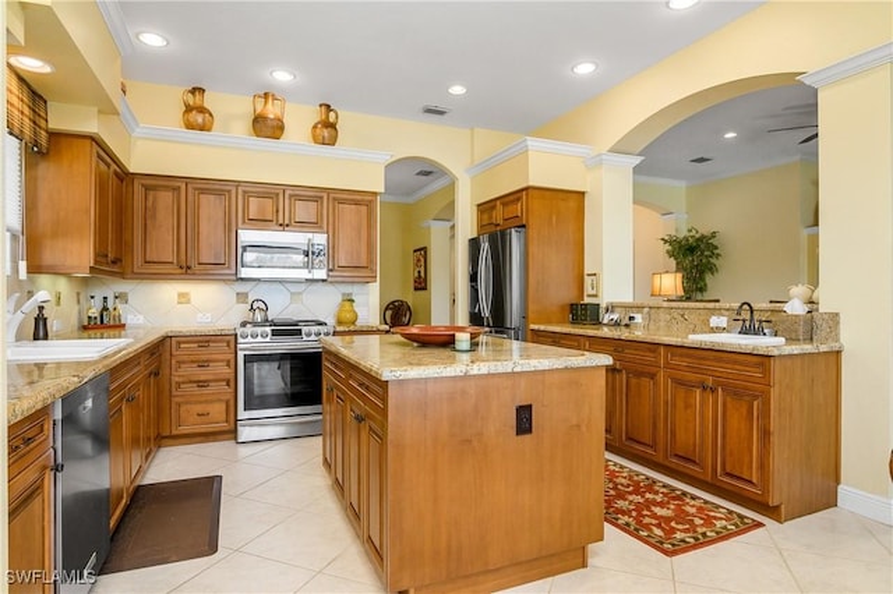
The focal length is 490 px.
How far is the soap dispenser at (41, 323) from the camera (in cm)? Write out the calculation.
Opposite edges: (41, 305), (41, 340)
Real span ≈ 20.3 cm
Apparent span = 340 − 305 = 35 px
Distance from the camera = focal length × real span / apparent span = 490 × 20.3 / 35 = 284.2 cm
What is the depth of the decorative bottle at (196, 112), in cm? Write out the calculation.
Opposite edges: (198, 86), (198, 131)
Real span ≈ 39.1 cm
Apparent span = 131 − 86 = 45 px
Distance from the camera = focal length × real span / apparent span = 490 × 39.1 / 45 = 425.8 cm
